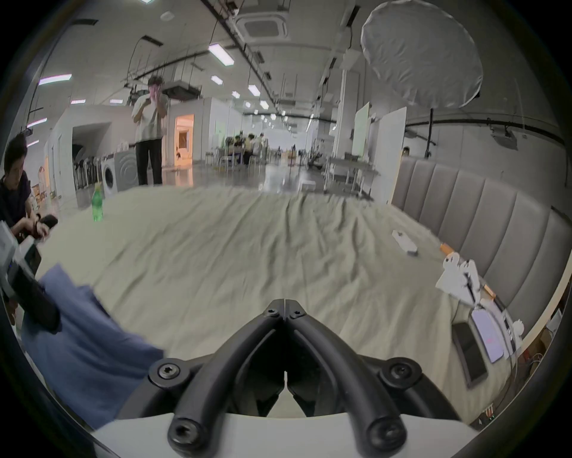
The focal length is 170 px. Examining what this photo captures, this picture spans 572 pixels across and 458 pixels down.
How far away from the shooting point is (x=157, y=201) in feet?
2.24

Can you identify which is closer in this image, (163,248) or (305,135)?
(163,248)

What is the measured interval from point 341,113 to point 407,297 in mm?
6236

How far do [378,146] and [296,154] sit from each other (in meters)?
4.32

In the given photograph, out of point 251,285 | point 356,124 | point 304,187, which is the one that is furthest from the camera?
point 356,124

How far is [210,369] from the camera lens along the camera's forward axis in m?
0.04

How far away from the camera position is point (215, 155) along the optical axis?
572.2 centimetres

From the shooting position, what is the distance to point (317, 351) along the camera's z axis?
6.1cm

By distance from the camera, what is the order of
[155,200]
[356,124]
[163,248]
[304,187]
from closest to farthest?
[163,248] < [155,200] < [304,187] < [356,124]

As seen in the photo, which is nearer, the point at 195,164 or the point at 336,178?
the point at 336,178

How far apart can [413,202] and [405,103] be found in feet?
23.87

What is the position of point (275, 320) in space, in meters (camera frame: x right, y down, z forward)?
(-0.006, 0.050, 0.084)

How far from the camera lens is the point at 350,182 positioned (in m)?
4.76

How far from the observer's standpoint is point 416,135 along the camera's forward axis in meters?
6.29

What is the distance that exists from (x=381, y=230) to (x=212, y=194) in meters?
0.82

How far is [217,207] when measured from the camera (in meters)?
0.66

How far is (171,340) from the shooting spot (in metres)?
0.18

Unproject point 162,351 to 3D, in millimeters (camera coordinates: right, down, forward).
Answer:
(-176, 174, 154)

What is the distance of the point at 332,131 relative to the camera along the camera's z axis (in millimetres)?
6256

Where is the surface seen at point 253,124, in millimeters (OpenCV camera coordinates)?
(-1418, -4581, 6390)

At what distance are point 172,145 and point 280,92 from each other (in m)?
5.33

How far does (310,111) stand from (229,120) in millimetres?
3648

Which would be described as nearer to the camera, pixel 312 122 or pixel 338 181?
pixel 338 181
